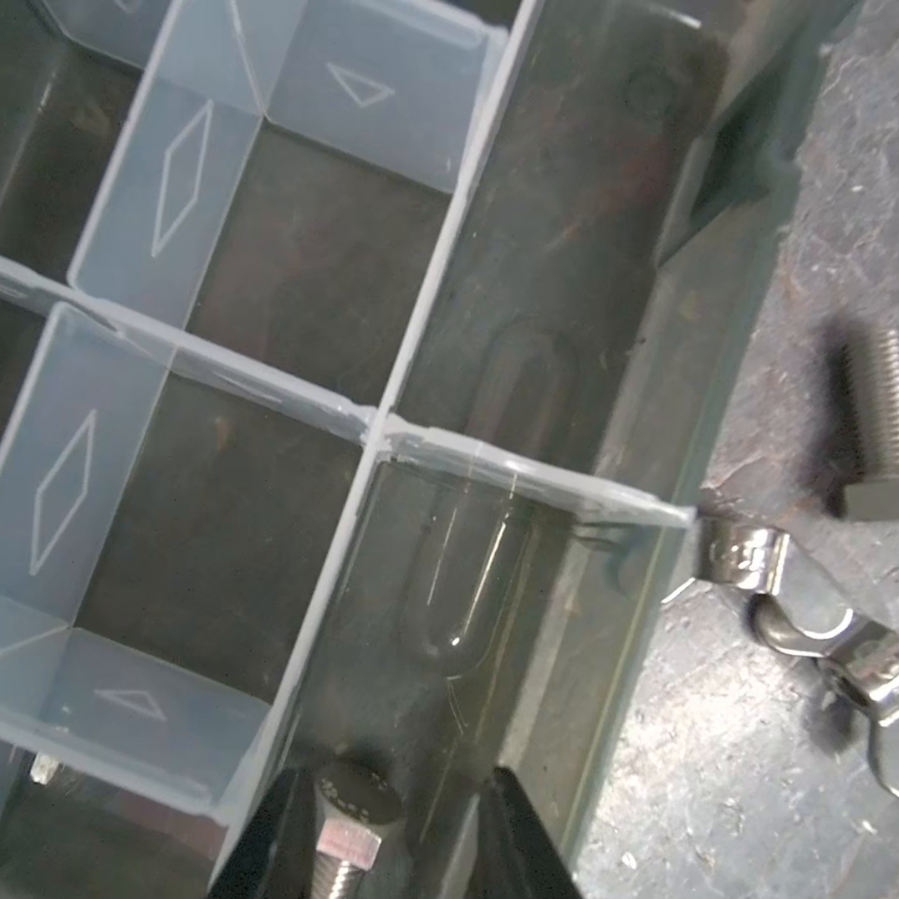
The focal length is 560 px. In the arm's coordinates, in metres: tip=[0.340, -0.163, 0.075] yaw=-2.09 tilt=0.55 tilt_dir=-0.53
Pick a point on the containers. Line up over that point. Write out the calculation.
Containers: pixel (273, 287)
Where the gripper would land: (384, 700)
Gap right in the picture: about -0.031 m
Gap up in the picture: about 0.109 m
Picture right, in the arm's axes = (cos(yaw), sin(yaw)) = (cos(-2.09), sin(-2.09)) = (-0.496, -0.868)
Picture up, in the arm's axes = (-sin(yaw), cos(yaw)) = (0.868, -0.496)
Move = gap right * picture right + gap up * picture up = -0.031 * (-0.496, -0.868) + 0.109 * (0.868, -0.496) = (0.110, -0.027) m
Target = tip + move = (0.340, -0.163) + (0.110, -0.027) = (0.450, -0.190) m
Length of the move = sqrt(0.110^2 + (-0.027)^2) = 0.113 m
Lined up already (within 0.02 m)? 0.113 >= 0.02, so no
